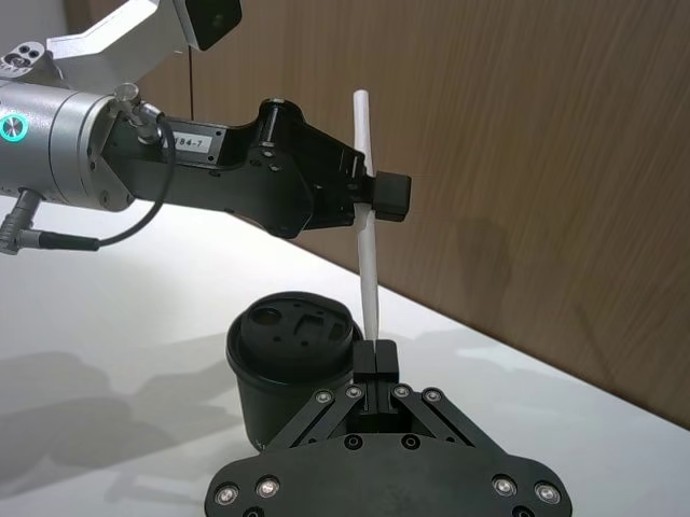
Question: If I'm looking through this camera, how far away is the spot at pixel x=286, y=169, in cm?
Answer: Approximately 20.2 centimeters.

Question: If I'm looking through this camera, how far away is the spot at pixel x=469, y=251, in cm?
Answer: Approximately 45.3 centimeters.

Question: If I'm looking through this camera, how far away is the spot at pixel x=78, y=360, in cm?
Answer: Approximately 36.9 centimeters.

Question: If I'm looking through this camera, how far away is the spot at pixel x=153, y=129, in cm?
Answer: Approximately 20.4 centimeters.

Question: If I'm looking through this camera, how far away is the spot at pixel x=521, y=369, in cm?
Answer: Approximately 42.8 centimeters.

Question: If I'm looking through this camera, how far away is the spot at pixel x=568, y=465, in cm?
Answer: Approximately 33.3 centimeters.

